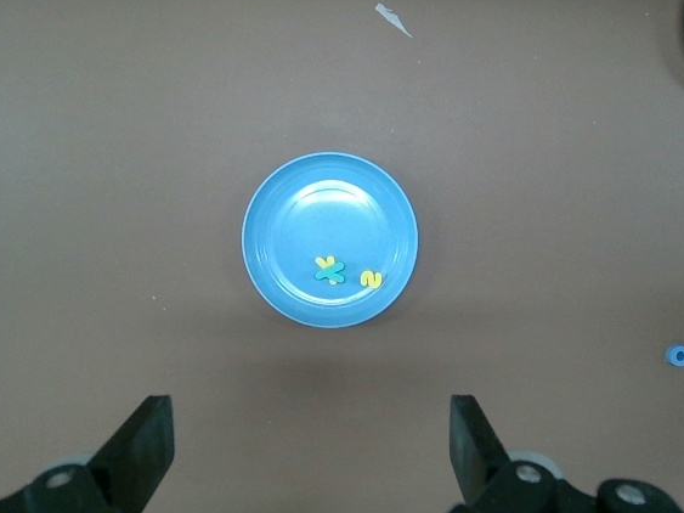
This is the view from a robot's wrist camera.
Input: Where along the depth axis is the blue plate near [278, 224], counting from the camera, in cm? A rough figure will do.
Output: Somewhere near 54 centimetres.
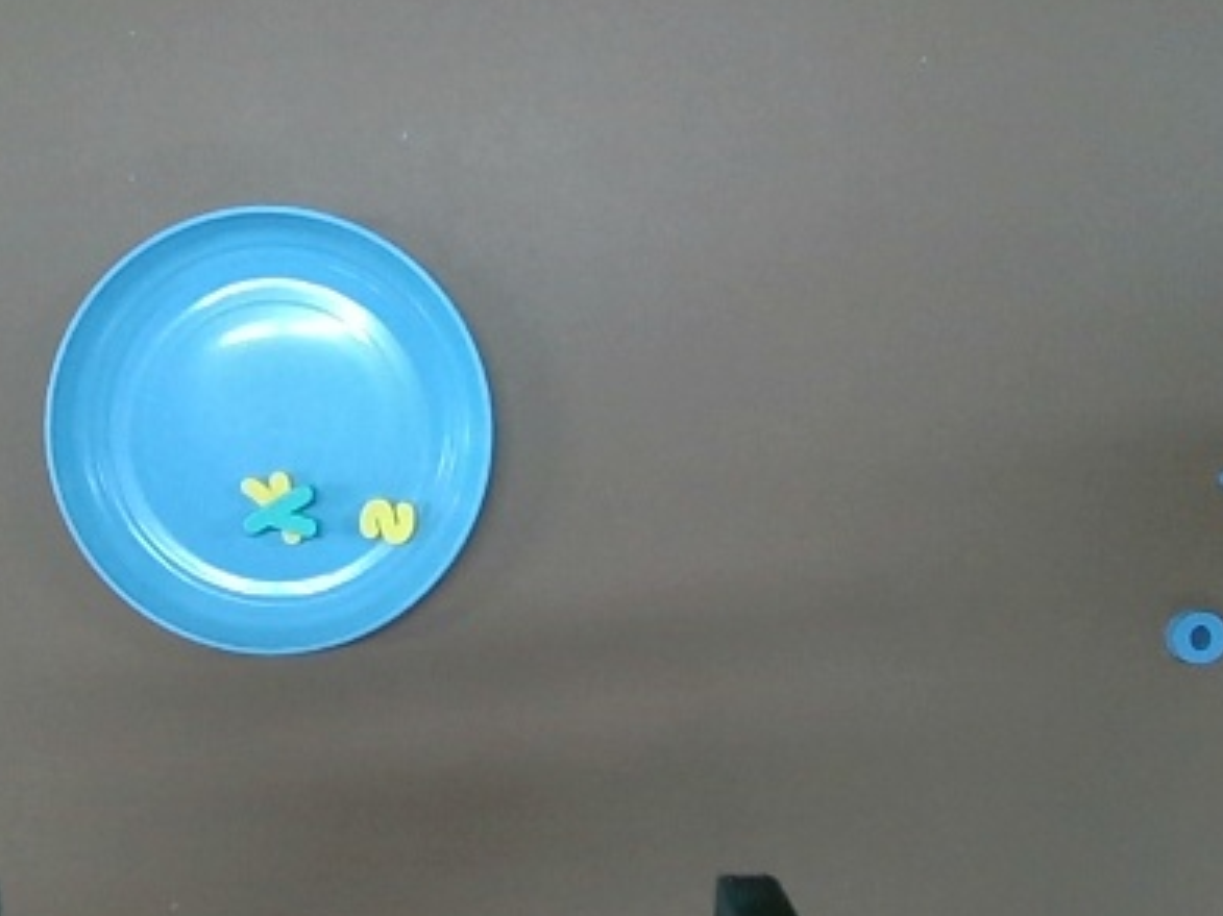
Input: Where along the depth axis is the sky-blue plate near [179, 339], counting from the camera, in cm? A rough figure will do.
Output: Somewhere near 55 centimetres.
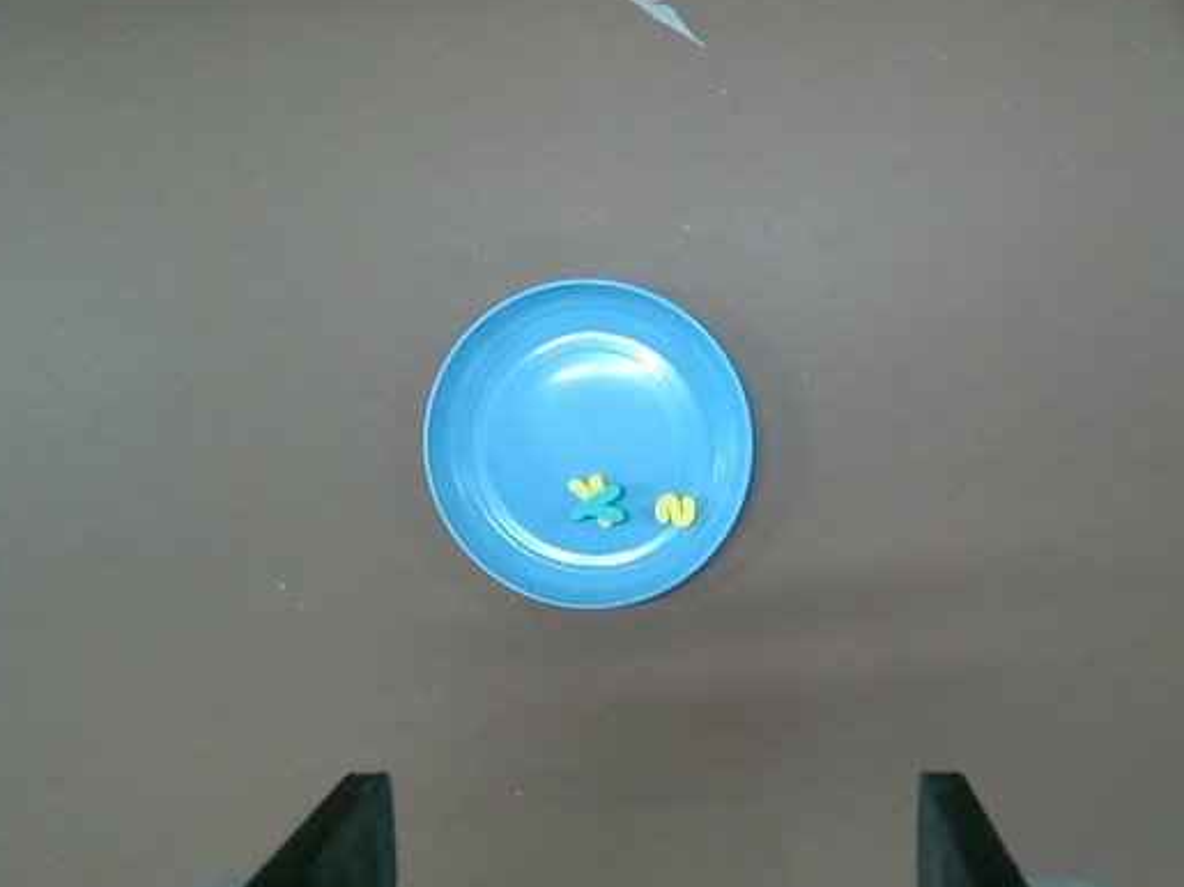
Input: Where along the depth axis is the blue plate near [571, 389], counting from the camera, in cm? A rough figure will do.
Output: Somewhere near 55 centimetres.
